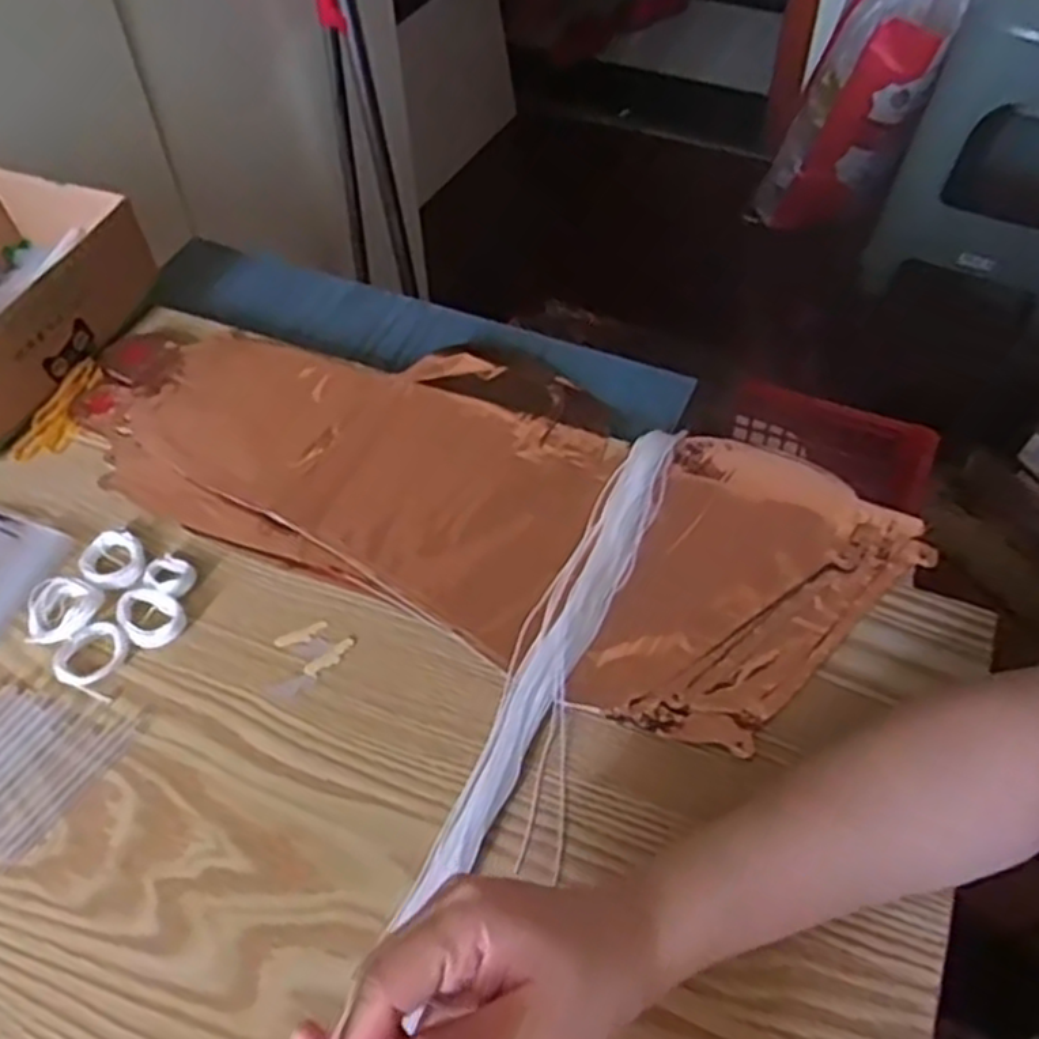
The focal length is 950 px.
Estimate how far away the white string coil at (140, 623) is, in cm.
48.3
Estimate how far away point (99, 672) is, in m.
0.466
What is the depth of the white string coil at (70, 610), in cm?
48.5
